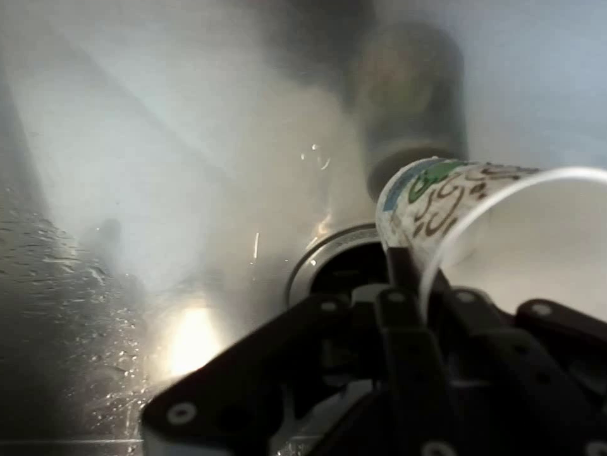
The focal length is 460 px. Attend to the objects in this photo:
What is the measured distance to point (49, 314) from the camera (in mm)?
298

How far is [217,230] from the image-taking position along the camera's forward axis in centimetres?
26.8

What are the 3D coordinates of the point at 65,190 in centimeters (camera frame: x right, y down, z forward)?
(-12.6, -2.0, 25.1)

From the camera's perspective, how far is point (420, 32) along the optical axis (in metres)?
0.211

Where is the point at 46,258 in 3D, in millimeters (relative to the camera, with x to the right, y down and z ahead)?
(-149, 18, 275)

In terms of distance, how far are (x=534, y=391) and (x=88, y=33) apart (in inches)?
8.61

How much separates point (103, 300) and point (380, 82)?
0.211 meters

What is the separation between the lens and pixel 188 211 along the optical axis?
0.855 feet

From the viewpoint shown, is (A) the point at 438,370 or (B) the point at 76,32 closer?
(A) the point at 438,370

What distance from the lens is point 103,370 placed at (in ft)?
1.072

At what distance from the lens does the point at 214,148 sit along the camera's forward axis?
9.45 inches

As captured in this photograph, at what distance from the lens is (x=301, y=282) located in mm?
292

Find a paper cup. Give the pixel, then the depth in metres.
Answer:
(520,253), 0.207 metres

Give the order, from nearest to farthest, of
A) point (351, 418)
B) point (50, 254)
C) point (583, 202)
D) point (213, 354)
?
1. point (351, 418)
2. point (583, 202)
3. point (50, 254)
4. point (213, 354)

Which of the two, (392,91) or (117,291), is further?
(117,291)

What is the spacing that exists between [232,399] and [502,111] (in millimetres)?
205

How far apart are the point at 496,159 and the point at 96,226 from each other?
224 millimetres

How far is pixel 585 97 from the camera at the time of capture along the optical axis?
0.229m
